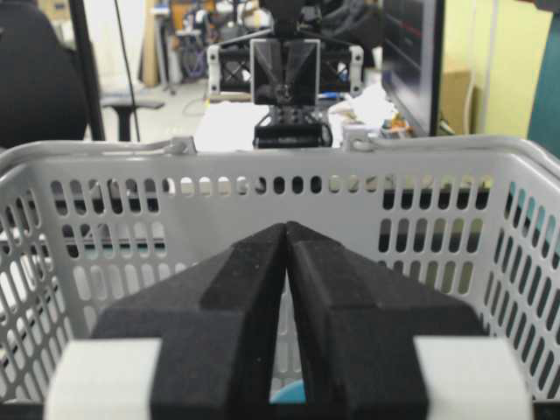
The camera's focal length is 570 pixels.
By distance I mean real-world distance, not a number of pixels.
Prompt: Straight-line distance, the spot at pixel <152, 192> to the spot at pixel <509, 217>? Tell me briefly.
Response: roughly 23.5 cm

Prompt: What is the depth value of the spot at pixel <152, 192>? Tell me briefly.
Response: Somewhere near 37.1 cm.

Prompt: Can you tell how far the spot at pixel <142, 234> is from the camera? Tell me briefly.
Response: Somewhere near 38.0 cm.

